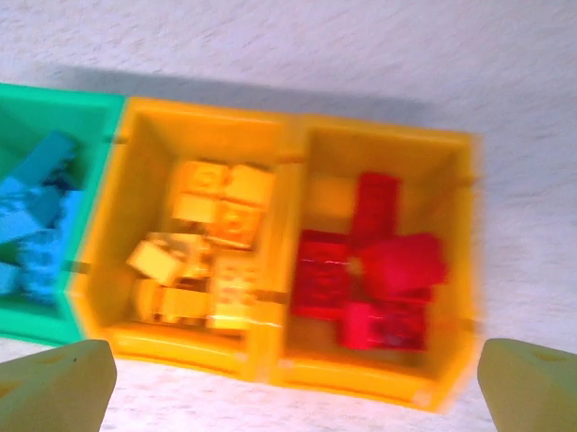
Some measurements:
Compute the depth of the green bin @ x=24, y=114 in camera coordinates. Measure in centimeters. Around 28.8 cm.
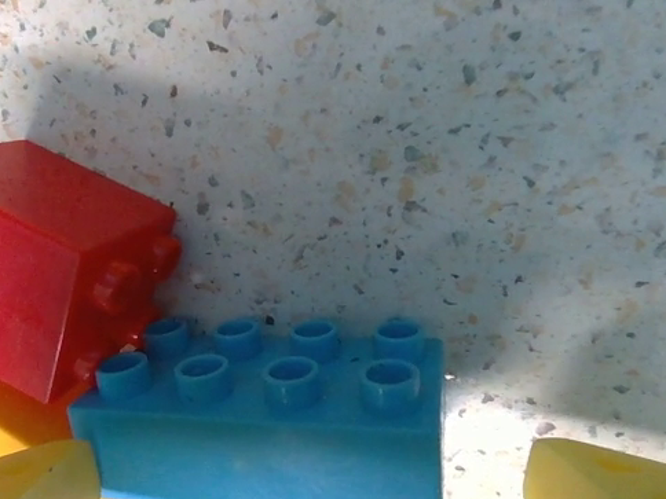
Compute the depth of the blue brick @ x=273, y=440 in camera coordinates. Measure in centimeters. Around 8.2 cm.
